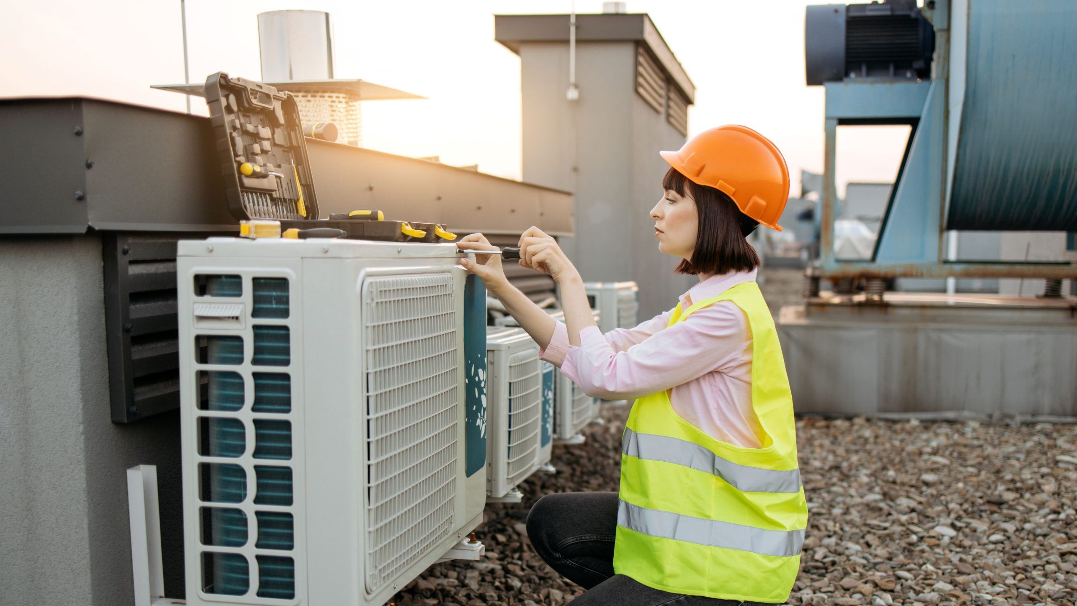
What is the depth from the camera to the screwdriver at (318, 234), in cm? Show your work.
Edge pixels: (282, 233), (346, 233)
True size across the line of sight ≈ 12.6 cm
Size in pixels = 346 − 282 = 64 px
Focal length ≈ 980 px
Depth = focal length × true size / size in pixels = 980 × 12.6 / 64 = 192.9 cm
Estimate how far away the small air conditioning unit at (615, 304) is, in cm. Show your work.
Edge pixels: (586, 293), (638, 293)
True size across the line of sight ≈ 26.4 cm
Size in pixels = 638 − 586 = 52 px
Depth = focal length × true size / size in pixels = 980 × 26.4 / 52 = 497.5 cm
